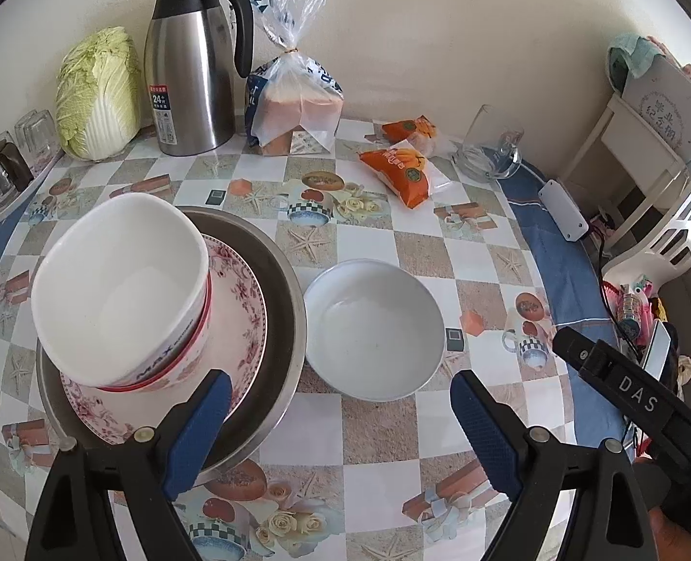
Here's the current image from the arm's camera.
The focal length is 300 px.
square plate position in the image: no square plate visible
